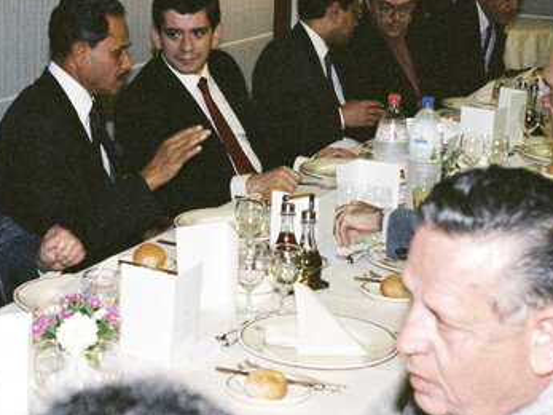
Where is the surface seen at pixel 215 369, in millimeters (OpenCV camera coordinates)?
(-122, 324, 2502)

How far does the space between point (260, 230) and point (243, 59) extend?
4262 millimetres

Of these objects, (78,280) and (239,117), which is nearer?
(78,280)

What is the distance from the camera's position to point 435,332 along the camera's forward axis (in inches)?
64.6

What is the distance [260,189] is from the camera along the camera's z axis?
3.92 meters

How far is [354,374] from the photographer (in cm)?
253

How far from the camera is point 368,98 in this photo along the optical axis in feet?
19.2

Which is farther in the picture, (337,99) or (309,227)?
(337,99)

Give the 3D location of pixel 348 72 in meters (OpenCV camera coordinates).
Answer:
(0.33, -0.63, 5.81)

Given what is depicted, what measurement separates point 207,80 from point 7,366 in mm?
2494

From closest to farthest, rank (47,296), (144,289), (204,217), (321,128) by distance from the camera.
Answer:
1. (144,289)
2. (47,296)
3. (204,217)
4. (321,128)

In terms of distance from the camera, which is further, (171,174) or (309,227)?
(171,174)

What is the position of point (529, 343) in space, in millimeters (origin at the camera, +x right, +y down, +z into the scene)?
(315, 170, 1598)

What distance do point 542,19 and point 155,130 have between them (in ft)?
19.2

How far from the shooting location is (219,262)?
284cm

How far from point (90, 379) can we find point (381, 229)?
1480 millimetres

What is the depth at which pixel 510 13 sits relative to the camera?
676 centimetres

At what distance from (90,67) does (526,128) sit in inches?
84.9

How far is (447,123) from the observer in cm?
504

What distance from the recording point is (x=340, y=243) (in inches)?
134

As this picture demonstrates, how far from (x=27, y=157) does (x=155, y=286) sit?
1315mm

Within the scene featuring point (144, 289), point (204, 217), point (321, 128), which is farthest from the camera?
point (321, 128)

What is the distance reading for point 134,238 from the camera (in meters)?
4.07
